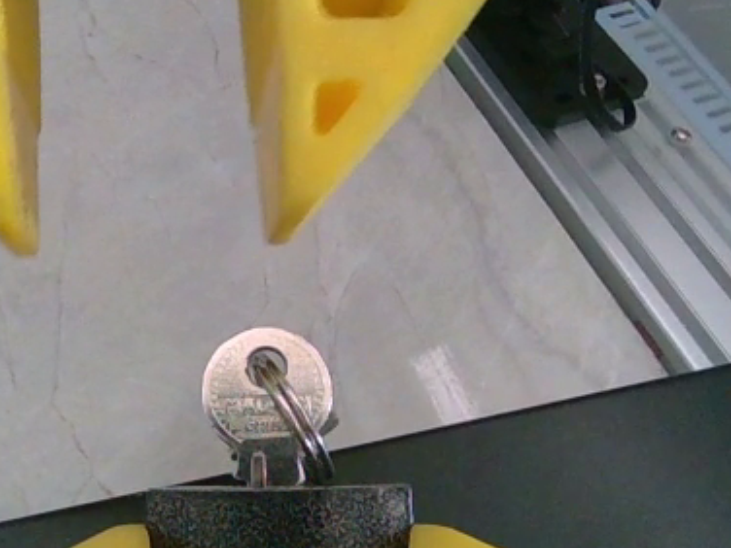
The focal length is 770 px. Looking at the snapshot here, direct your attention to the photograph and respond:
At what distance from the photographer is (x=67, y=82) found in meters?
0.390

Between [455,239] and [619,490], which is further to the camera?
[455,239]

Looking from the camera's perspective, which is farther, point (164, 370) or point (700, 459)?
point (164, 370)

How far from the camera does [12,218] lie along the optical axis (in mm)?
77

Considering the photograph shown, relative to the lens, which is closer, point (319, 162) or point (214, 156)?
point (319, 162)

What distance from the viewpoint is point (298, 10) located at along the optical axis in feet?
0.264

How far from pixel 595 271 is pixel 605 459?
25.8 centimetres

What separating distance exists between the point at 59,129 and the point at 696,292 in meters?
0.318

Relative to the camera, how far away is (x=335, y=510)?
87 mm

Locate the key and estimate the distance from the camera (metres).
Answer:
(267,389), 0.095 metres

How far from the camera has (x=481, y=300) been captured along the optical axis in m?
0.352

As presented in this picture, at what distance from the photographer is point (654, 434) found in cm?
13.2

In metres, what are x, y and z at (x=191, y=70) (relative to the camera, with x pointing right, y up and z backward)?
(-0.094, 0.110, -0.407)

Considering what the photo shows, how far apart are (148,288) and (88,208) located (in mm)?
54

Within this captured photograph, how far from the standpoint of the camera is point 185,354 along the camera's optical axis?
0.316 metres

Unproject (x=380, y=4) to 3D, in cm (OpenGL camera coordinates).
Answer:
(0.2, 3.3, -9.4)

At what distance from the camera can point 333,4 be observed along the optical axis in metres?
0.093
